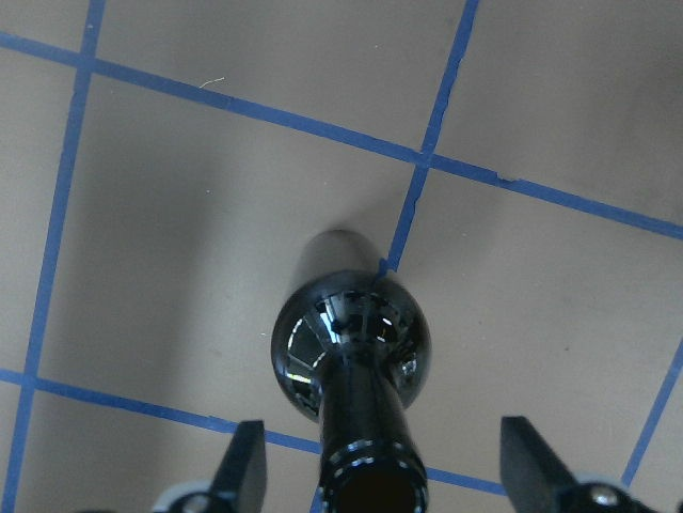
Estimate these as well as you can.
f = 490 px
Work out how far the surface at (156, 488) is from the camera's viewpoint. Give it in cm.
39.8 cm
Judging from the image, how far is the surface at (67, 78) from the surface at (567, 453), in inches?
18.6 in
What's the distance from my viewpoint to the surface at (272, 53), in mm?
337 mm
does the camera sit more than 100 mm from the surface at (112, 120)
yep
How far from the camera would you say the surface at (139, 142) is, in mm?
345 mm
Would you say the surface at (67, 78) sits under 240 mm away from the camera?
nope
